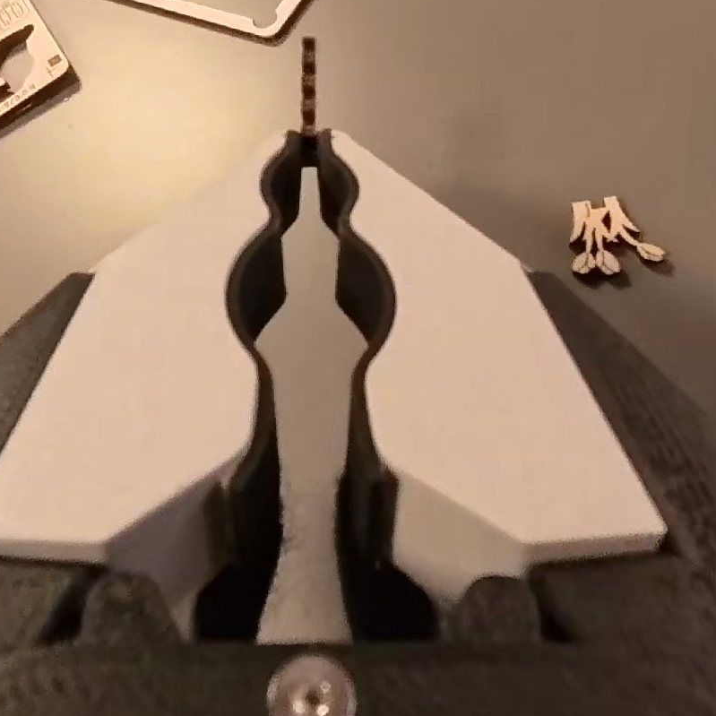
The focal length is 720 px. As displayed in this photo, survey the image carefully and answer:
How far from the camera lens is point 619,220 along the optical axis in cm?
16.8

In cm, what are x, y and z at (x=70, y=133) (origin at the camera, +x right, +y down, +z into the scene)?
(-9.1, -7.2, 21.4)

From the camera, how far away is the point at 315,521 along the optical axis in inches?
6.38

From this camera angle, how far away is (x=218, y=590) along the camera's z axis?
160mm

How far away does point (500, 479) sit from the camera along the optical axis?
75 mm

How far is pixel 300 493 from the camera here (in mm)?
164

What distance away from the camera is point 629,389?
8.3cm

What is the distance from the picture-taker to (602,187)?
17.5cm

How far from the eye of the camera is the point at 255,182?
11.1 centimetres

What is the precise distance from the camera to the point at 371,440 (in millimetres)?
77
